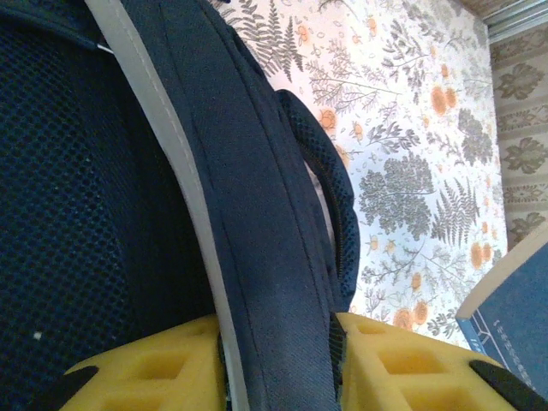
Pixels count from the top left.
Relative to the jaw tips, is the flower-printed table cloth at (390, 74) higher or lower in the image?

higher

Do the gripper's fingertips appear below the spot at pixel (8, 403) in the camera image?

no

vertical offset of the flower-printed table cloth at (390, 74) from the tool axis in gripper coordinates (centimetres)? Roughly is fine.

up by 4

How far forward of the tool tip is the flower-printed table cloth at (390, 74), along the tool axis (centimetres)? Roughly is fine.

35

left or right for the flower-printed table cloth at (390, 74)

right

